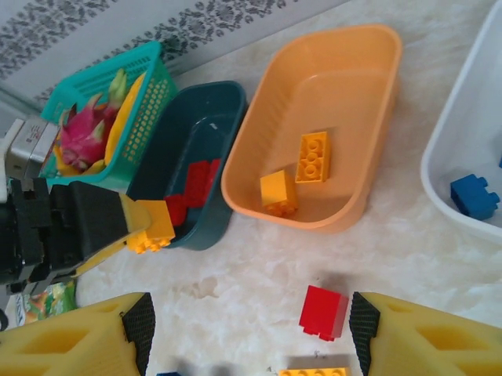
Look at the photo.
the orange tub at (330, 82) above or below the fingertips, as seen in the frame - above
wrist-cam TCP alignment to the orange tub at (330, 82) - right: 4 in; up: 1 in
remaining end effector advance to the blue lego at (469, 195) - 6 in
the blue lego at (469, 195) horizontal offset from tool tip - right: 7 in
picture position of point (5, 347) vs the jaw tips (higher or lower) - lower
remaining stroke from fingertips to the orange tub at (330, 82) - 15 in
